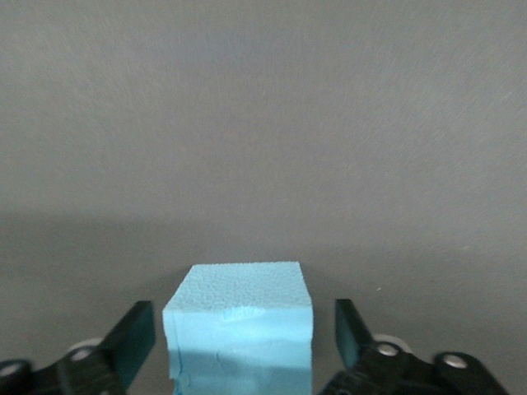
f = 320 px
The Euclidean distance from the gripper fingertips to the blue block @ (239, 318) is 0.047 metres.
